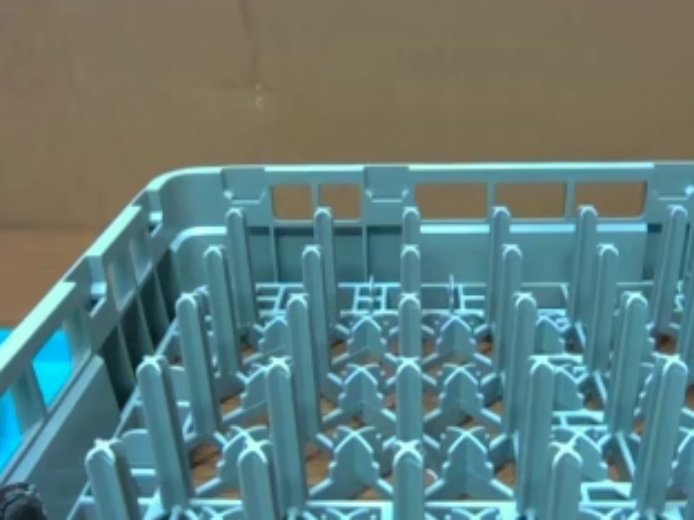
Give the depth of the cardboard wall seen at [399, 18] relative to the camera.
Answer:
54.8 cm
Looking at this photo, what's the depth of pixel [425, 94]?
Answer:
57.3 cm
Pixel [501, 36] and pixel [110, 285]: which is further from the camera?
Answer:
Pixel [501, 36]
Compute the depth of pixel [119, 265] in camera coordinates.
Answer:
39.8 cm
Which of these is closer to the viewer: pixel [626, 358] or pixel [270, 194]?
Answer:
Pixel [626, 358]
Along the viewing direction, how far away is pixel [501, 154]?
Answer:
58.7 cm
How much is the distance from pixel [119, 265] to the cardboard wall seen at [399, 18]?
Answer:
29.0 cm
